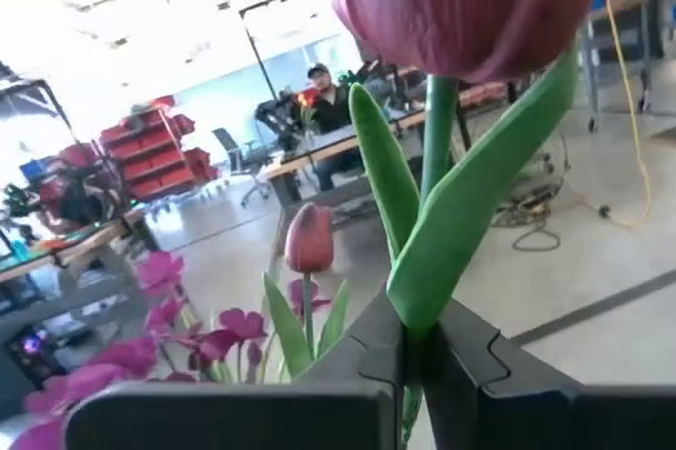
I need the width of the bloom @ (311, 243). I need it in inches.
Close to 1.1 in.
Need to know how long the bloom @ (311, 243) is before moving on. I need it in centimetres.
I'd put the bloom @ (311, 243) at 4.4 cm.
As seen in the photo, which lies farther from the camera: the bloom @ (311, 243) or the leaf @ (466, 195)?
The bloom, I'd say.
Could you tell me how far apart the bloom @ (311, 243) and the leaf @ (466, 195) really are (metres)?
My estimate is 0.180 m.
